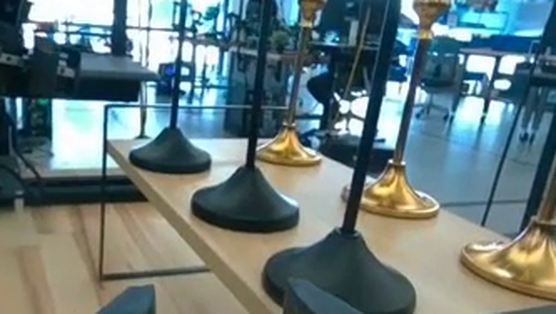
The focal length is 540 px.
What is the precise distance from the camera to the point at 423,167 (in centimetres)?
469.9

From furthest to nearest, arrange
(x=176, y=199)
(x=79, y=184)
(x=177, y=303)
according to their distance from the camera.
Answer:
(x=79, y=184) → (x=177, y=303) → (x=176, y=199)

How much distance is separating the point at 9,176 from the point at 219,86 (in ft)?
15.356

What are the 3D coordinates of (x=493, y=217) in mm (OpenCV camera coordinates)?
(1334, 400, 3705)

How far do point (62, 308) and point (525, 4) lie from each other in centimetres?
472.6

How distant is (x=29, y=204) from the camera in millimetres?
697

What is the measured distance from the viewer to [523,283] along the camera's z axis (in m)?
0.295

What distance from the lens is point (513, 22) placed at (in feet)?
15.229

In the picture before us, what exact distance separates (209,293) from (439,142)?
5296mm

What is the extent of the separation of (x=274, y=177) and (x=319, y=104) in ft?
15.359

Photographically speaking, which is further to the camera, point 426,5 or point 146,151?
point 146,151

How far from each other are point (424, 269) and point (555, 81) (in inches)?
106.91

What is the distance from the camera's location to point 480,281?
1.003 ft

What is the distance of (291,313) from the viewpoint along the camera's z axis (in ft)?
0.333

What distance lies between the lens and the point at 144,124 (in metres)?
1.357

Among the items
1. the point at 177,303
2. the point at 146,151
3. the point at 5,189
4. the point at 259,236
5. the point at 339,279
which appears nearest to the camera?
the point at 339,279

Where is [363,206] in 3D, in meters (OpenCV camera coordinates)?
(0.057, 0.035, 0.394)

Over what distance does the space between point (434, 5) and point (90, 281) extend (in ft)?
1.281

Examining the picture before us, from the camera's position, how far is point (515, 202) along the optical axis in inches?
157.51

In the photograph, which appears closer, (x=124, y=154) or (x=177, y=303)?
(x=124, y=154)

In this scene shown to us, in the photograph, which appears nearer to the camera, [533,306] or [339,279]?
[339,279]

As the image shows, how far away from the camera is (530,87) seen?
2.853 metres

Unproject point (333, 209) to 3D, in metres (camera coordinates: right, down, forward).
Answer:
(0.037, 0.038, 0.395)
